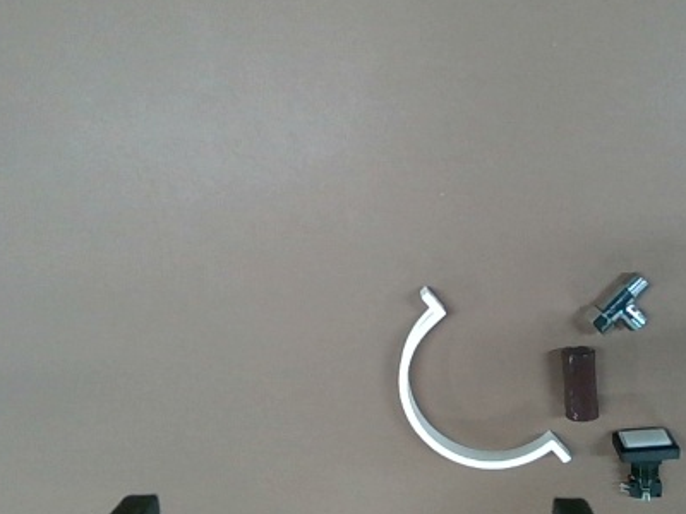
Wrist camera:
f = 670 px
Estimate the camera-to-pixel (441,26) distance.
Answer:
0.562 m
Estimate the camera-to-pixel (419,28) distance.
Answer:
0.565 m
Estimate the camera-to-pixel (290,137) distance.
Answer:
0.593 m
